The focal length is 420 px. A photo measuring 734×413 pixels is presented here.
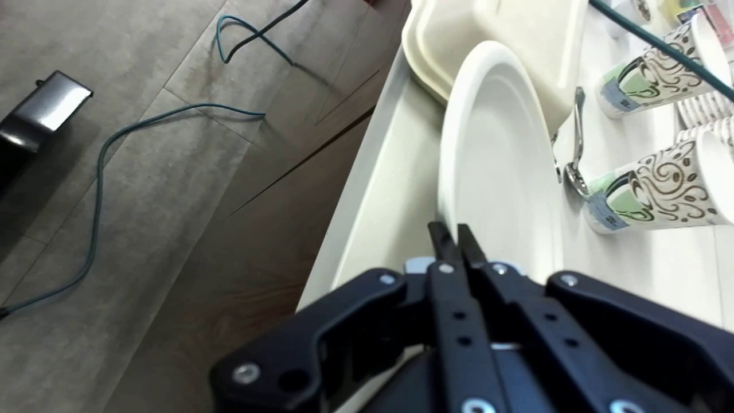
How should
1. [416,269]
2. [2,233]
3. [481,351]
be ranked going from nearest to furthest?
[481,351], [416,269], [2,233]

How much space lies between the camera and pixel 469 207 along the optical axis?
0.214m

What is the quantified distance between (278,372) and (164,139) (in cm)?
104.8

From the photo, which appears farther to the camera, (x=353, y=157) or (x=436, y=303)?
(x=353, y=157)

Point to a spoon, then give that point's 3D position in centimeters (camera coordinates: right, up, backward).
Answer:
(577, 144), at (22.4, 6.9, -45.5)

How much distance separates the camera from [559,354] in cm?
8.5

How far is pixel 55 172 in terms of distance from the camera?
0.869 meters

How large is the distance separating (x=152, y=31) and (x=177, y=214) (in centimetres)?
44.8

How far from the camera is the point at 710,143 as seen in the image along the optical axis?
0.363 meters

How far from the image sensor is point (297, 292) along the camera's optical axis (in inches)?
13.05

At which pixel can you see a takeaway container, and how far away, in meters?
(516, 34), 0.282 meters

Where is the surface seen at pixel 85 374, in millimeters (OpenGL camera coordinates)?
(-557, -325, -823)

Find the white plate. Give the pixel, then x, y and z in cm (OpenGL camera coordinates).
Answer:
(504, 155), at (7.9, 3.1, -24.6)

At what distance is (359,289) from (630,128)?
1.893 ft

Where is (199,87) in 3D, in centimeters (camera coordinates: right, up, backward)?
(-42.9, 30.4, -105.9)

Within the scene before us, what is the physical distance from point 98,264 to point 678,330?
1.013 meters

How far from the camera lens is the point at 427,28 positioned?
0.284 metres

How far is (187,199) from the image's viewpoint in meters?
1.001

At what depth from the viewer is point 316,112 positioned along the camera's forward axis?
602mm

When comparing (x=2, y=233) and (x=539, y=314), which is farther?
(x=2, y=233)
